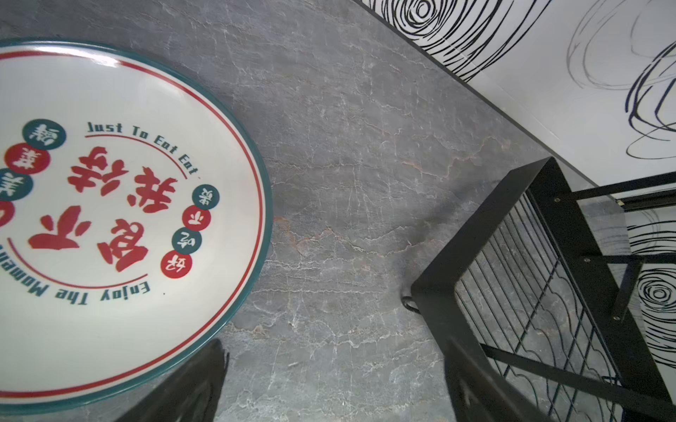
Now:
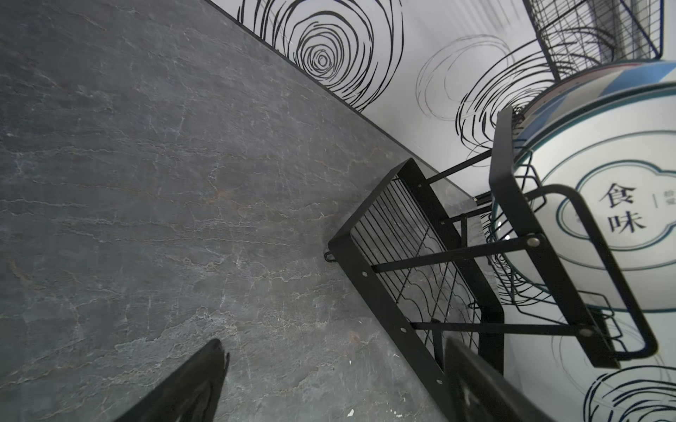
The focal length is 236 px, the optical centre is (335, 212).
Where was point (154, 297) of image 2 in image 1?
hidden
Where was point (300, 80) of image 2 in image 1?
[390, 42]
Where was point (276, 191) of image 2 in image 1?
[349, 213]
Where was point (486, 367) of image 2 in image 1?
on the gripper
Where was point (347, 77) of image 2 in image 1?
[456, 31]
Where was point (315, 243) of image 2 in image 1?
[397, 288]
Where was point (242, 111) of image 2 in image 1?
[309, 96]
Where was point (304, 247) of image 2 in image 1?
[383, 294]
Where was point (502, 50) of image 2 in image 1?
out of view
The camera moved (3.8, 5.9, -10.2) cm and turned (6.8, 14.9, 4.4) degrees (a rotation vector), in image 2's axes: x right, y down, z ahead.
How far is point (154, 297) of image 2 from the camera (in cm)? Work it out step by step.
Match in image 1: hidden, so can't triangulate
Depth by eye: about 21.8 cm
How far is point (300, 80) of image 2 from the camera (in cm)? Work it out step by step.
Match in image 1: (390, 42)
Lens distortion: small, but non-square pixels can throw off triangulation
Depth by eye: about 45.1 cm
